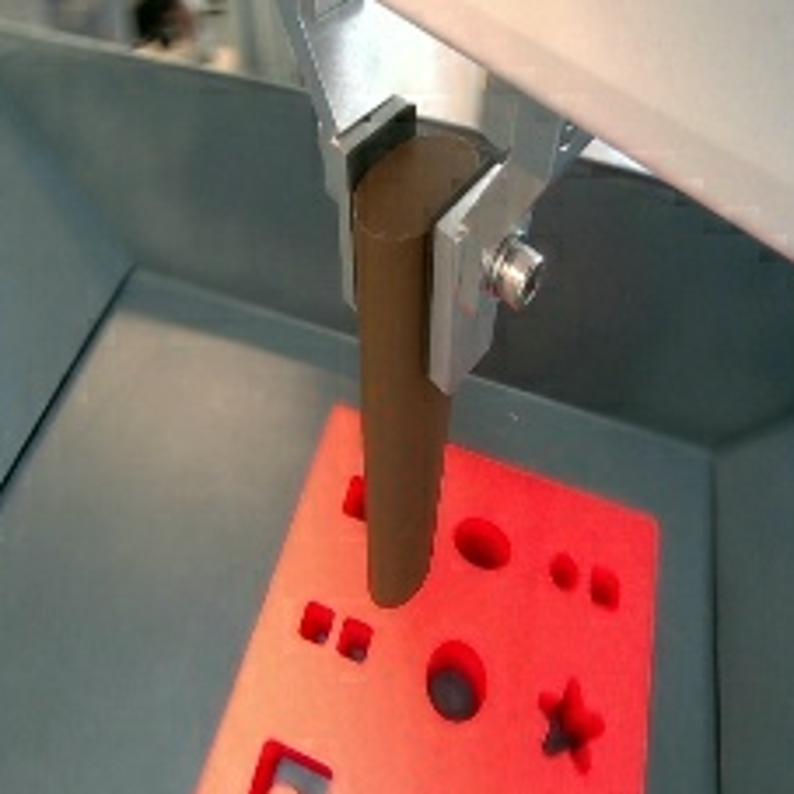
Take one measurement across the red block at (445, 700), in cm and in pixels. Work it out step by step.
Actual size ≈ 23.1 cm
Edge pixels: (253, 635), (646, 769)
Apparent size = √((646 − 253)² + (769 − 635)²) = 415 px
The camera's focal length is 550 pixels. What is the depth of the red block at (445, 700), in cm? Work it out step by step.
Distance from the camera = focal length × actual size ÷ apparent size = 550 × 23.1 ÷ 415 = 30.6 cm
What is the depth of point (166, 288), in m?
0.51
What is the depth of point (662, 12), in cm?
6.4
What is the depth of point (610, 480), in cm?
42.7
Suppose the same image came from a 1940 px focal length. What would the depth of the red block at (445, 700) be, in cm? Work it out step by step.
Distance from the camera = focal length × actual size ÷ apparent size = 1940 × 23.1 ÷ 415 = 108.0 cm
